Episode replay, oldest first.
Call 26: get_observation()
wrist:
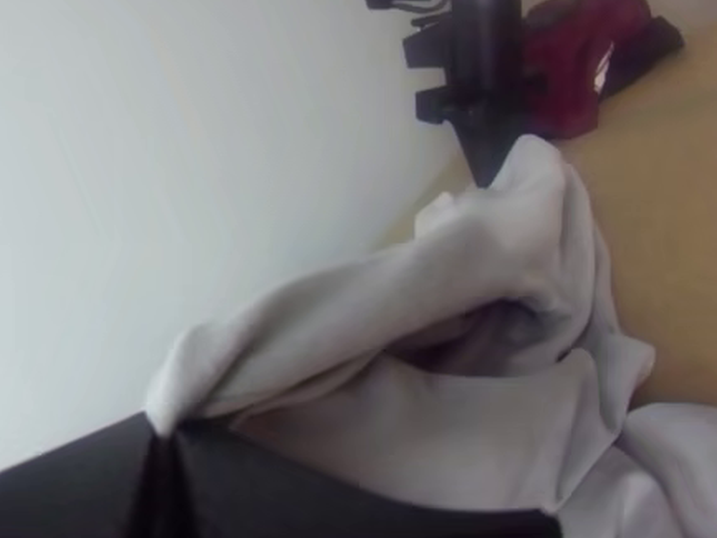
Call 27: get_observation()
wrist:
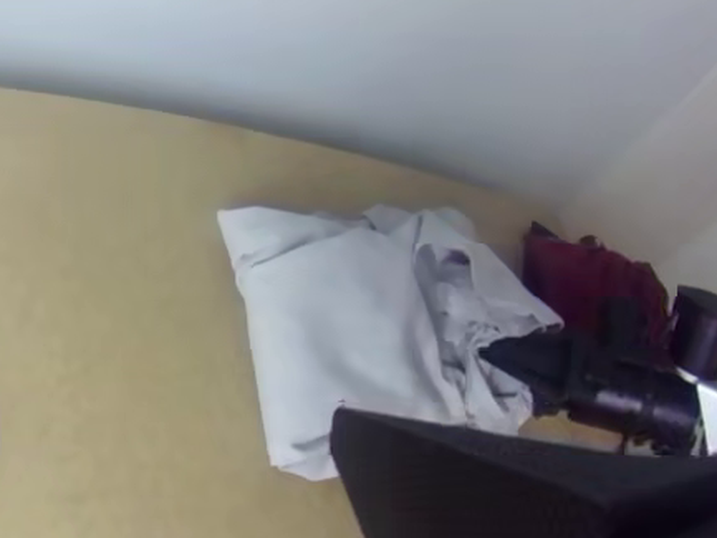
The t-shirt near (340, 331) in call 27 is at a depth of 15 inches.
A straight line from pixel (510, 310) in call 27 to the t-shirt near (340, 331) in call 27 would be 6 inches long.
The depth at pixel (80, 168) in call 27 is 15 inches.
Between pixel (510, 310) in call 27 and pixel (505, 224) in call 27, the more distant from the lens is pixel (505, 224) in call 27.
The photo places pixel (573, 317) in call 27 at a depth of 26 inches.
